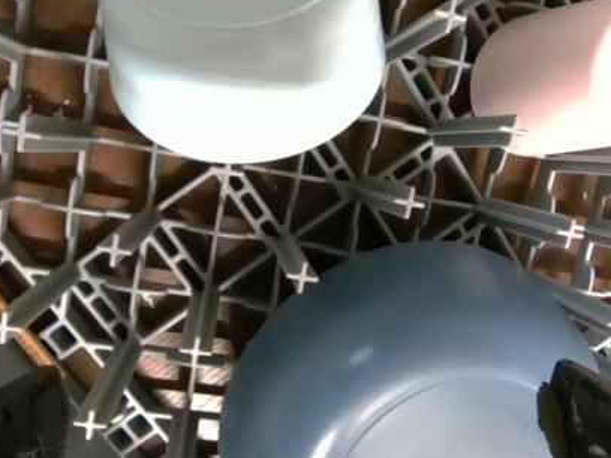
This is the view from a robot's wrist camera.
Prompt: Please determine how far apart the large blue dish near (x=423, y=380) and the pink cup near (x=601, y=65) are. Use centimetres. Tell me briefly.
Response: Just about 14 cm.

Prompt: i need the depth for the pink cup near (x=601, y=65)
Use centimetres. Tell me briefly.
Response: Estimated at 19 cm.

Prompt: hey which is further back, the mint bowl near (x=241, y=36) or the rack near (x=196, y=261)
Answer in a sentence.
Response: The rack is further away.

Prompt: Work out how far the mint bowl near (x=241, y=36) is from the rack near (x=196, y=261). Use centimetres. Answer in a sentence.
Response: I get 14 cm.

